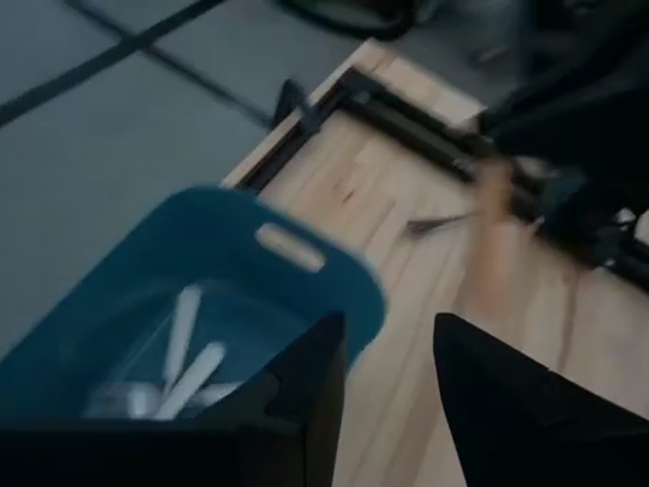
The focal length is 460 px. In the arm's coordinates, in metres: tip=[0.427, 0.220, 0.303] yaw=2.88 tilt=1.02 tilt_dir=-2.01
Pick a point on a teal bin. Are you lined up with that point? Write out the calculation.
Teal bin: pixel (213, 240)
Spot straight below the gripper: below the image
Error right in the image ≈ -0.070 m
Error up in the image ≈ 0.200 m
Image right, in the arm's axes = (cos(yaw), sin(yaw)) = (cos(2.88), sin(2.88)) = (-0.966, 0.259)
Image up, in the arm's axes = (-sin(yaw), cos(yaw)) = (-0.259, -0.966)
Move = error right × image right + error up × image up = -0.070 × (-0.966, 0.259) + 0.200 × (-0.259, -0.966) = (0.016, -0.211) m
Target = tip + move = (0.427, 0.220) + (0.016, -0.211) = (0.443, 0.009) m
Distance to move = √(0.016² + (-0.211)²) = 0.212 m
Lined up (within 0.02 m)? 0.212 ≥ 0.02, so no
